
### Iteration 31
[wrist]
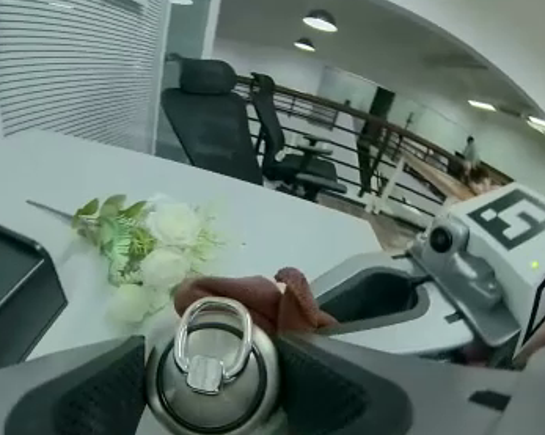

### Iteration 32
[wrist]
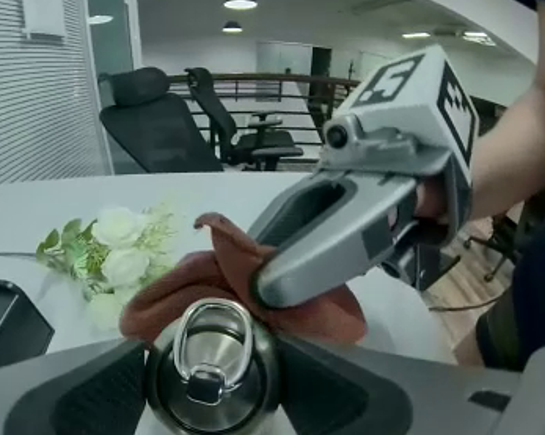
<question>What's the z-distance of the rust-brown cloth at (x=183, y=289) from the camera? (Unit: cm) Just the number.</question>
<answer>11.9</answer>
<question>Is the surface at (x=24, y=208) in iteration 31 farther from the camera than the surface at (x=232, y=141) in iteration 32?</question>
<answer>nope</answer>
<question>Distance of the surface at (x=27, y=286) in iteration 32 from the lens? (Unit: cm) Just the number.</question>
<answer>19.6</answer>
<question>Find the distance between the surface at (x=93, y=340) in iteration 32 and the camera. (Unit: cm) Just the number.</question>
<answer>17.7</answer>
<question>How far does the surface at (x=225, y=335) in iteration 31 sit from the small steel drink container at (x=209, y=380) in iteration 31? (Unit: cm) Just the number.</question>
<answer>2.0</answer>
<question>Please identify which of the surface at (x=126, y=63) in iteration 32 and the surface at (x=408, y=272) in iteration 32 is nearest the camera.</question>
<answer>surface at (x=408, y=272) in iteration 32</answer>
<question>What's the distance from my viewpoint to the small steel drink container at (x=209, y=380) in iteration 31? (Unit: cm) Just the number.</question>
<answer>7.0</answer>
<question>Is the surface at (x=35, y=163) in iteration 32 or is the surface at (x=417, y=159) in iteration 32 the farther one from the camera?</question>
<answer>surface at (x=35, y=163) in iteration 32</answer>
